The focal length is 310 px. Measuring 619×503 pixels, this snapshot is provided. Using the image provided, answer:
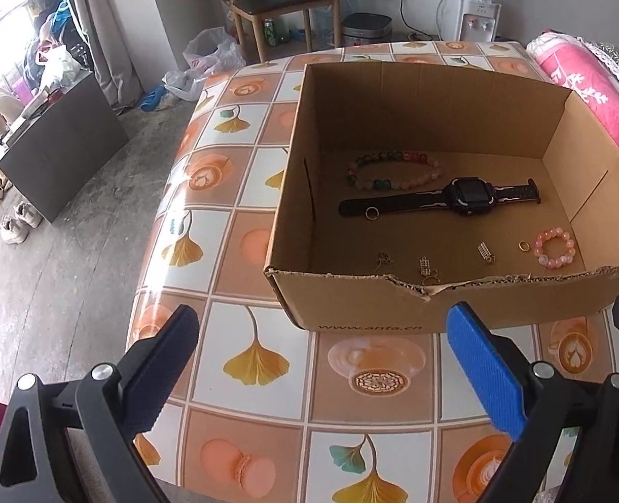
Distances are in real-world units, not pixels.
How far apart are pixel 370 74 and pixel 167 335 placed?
10.93 inches

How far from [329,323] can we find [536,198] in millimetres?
261

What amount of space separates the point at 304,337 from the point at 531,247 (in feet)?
0.76

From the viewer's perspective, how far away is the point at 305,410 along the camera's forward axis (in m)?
0.21

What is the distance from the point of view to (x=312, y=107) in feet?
0.88

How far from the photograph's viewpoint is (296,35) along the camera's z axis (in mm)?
1500

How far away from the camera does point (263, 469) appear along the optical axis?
0.19 meters

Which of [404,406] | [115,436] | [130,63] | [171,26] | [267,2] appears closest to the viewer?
[115,436]

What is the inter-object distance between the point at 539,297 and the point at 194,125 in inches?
18.95

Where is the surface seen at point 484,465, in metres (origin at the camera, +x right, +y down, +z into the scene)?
(0.129, 0.168, 0.168)

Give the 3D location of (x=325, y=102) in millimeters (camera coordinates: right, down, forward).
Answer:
(15, -150, 289)

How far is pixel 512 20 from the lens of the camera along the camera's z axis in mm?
1209

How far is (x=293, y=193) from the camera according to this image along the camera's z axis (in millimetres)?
193

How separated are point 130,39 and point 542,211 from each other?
5.698 feet

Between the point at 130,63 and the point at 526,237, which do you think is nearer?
the point at 526,237

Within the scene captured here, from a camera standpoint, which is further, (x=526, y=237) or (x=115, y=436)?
(x=526, y=237)

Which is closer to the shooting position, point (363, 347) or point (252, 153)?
point (363, 347)

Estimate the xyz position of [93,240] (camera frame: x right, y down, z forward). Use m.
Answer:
(-0.788, -0.021, 0.935)

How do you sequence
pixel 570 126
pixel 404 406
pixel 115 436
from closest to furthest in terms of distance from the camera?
1. pixel 115 436
2. pixel 404 406
3. pixel 570 126

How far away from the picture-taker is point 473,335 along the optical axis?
8.9cm

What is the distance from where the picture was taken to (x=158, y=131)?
46.88 inches

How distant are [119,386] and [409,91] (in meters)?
0.32

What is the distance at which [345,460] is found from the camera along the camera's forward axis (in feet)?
0.62
